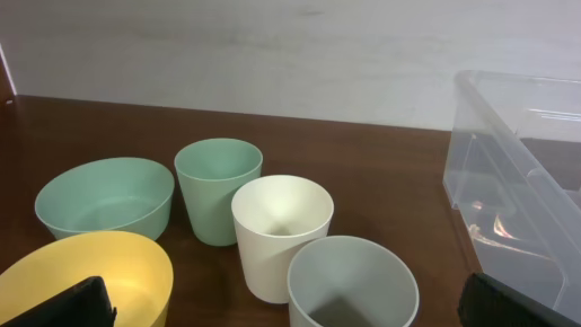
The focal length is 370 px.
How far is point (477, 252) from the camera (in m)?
0.348
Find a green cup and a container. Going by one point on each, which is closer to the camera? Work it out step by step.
Green cup: at (217, 164), depth ≈ 37.1 cm
Container: at (578, 123), depth ≈ 43.6 cm
Compare the depths: 37.1 < 43.6
Answer: green cup
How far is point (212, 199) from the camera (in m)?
0.312
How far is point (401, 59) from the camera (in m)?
0.563
